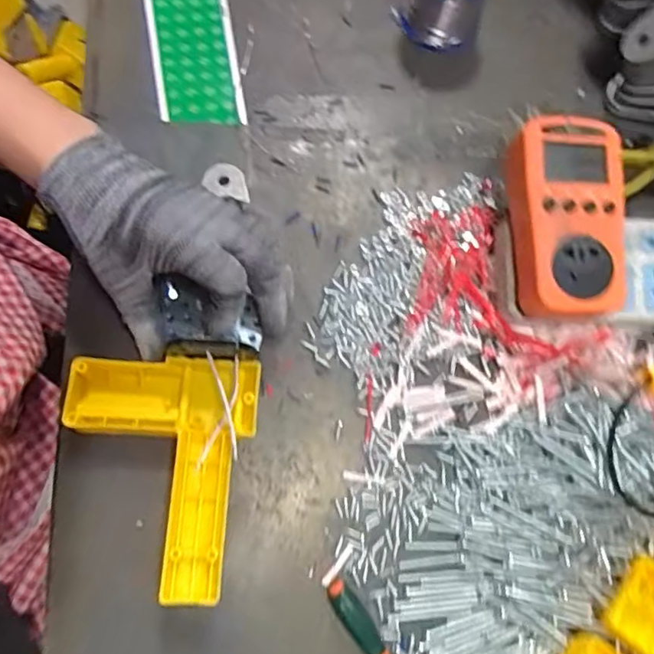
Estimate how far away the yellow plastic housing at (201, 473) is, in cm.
36.3
